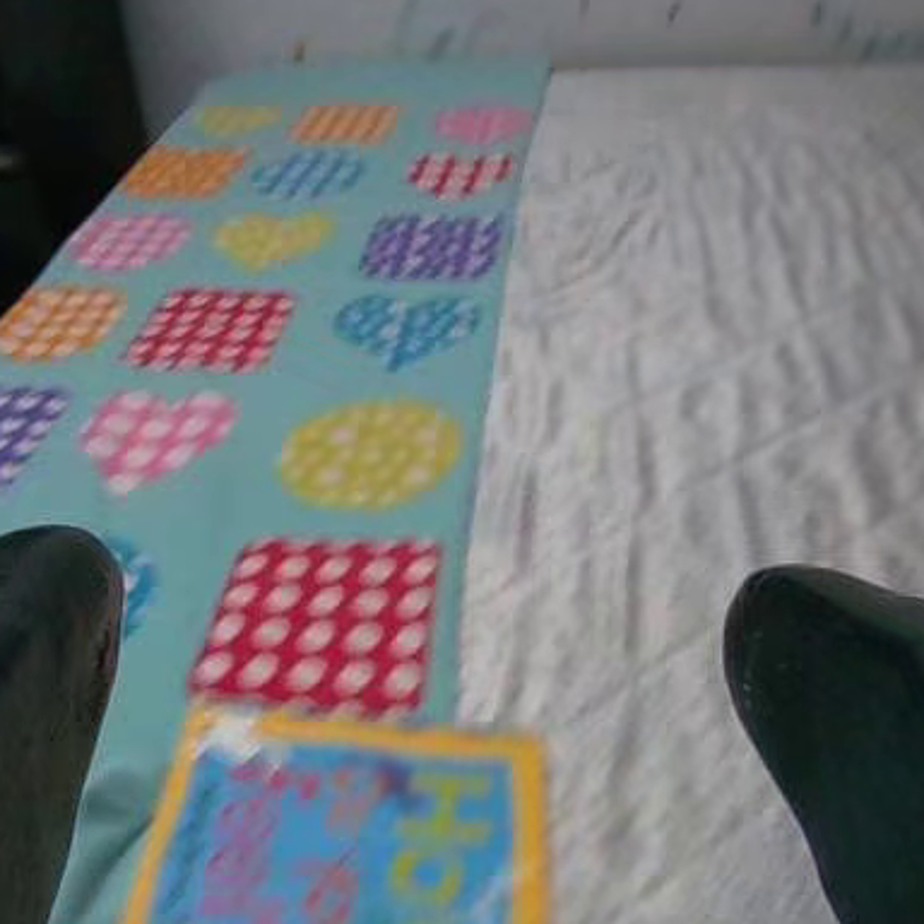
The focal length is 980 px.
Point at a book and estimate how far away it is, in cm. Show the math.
Position in the image: (333, 889)
Edge pixels: (139, 866), (546, 904)
Span in the image = sqrt((546 - 139)^2 + (904 - 866)^2) = 409 px
True span ≈ 19.3 cm
Distance from the camera = focal length * true span / span in the image = 980 * 19.3 / 409 = 46.2 cm
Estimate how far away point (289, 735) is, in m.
0.526
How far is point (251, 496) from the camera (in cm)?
70.2
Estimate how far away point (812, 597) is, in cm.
8.9
